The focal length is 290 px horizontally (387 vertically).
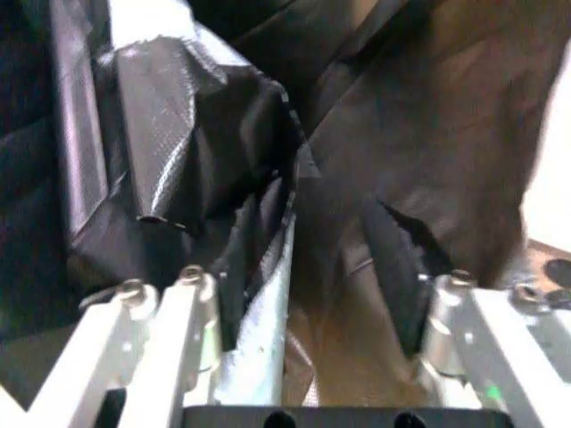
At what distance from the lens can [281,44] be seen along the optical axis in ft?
0.732

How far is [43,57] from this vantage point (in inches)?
4.45

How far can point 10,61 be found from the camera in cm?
11.0

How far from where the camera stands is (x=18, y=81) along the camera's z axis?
10.9 cm
